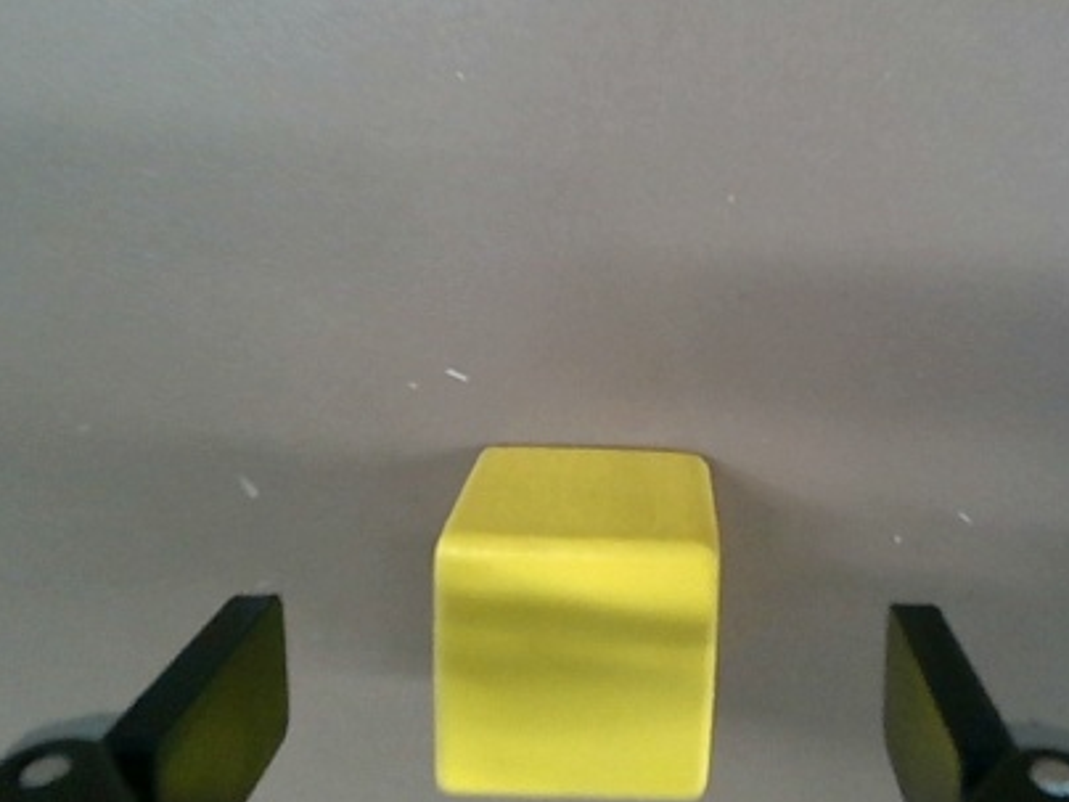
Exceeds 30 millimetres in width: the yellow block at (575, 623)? Yes.
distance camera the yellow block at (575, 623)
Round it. It's about 18 centimetres away.
